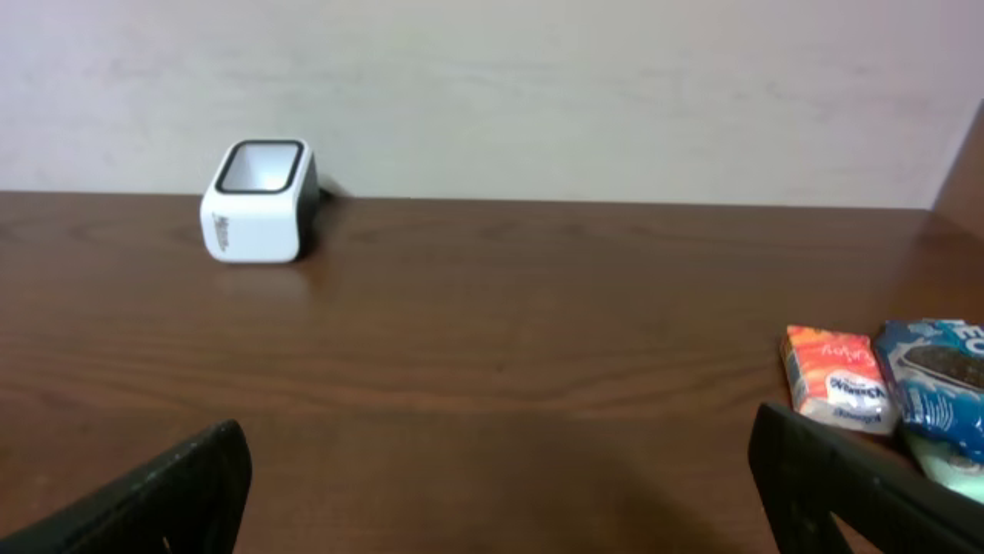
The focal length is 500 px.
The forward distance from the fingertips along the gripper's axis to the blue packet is 19 cm.
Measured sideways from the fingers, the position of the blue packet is 27 cm to the right.
